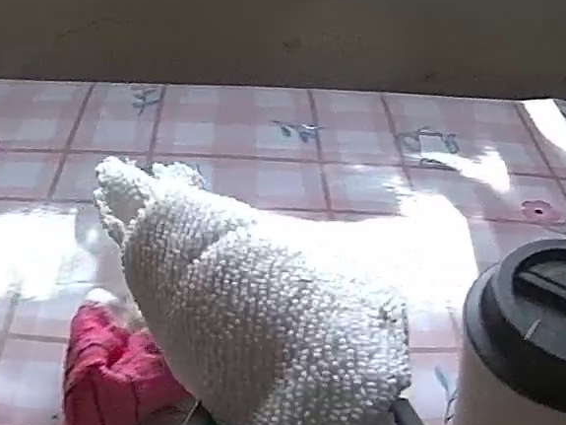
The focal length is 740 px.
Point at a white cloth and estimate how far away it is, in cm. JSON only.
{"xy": [292, 349], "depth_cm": 12.8}
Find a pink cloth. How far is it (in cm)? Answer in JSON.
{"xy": [117, 376], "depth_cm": 32.4}
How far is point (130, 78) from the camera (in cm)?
120.1
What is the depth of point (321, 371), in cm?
12.4
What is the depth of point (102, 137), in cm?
55.2
